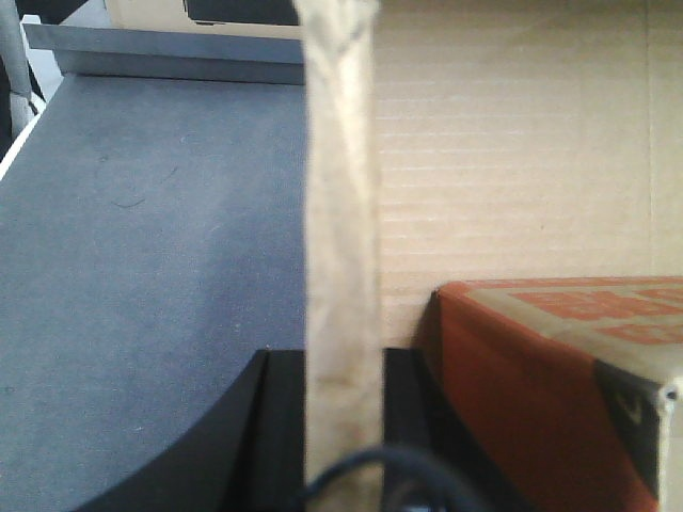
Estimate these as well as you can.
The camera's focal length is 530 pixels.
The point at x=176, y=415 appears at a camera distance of 48.6 cm.
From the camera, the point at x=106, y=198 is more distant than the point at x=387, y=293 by 42.7 cm.
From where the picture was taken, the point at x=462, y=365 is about 20.5 cm away.
